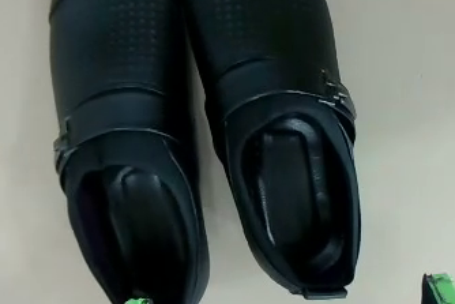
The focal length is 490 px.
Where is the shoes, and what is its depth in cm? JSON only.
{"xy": [264, 66], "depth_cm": 24.6}
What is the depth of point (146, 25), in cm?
25.7
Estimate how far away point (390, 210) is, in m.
0.367
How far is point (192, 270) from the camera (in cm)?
26.5
